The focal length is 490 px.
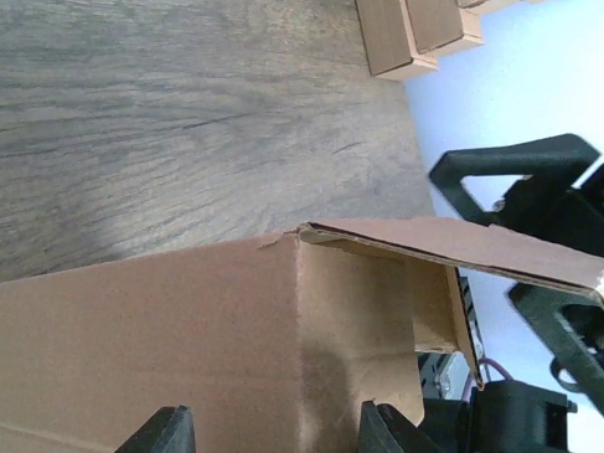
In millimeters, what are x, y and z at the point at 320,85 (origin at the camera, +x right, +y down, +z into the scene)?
(18, -138, 486)

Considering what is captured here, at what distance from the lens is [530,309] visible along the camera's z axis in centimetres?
15.6

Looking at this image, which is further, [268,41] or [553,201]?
[268,41]

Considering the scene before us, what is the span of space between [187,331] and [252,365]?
0.021m

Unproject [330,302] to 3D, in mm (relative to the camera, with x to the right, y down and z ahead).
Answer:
(6, 16, 102)

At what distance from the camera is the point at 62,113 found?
0.253 meters

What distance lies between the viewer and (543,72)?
623mm

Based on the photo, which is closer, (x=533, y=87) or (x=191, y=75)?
(x=191, y=75)

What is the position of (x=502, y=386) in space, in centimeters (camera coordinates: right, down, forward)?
(18.2, 14.5, 44.1)

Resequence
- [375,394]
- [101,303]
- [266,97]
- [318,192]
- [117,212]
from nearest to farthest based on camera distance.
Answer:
[375,394]
[101,303]
[117,212]
[266,97]
[318,192]

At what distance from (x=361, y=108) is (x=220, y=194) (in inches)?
10.49

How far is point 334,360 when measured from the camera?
0.099 metres

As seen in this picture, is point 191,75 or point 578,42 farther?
point 578,42

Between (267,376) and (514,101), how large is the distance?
0.649 m

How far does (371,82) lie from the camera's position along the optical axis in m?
0.585

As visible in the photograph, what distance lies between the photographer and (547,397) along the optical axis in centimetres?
42.8

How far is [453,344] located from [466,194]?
3.18 inches

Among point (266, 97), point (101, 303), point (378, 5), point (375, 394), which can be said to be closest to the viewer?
point (375, 394)

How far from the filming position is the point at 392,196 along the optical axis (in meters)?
0.585

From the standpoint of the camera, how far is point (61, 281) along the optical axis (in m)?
0.146

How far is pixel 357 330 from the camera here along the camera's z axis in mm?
109

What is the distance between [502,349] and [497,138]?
12.86 inches

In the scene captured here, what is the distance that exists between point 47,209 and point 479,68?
586 millimetres
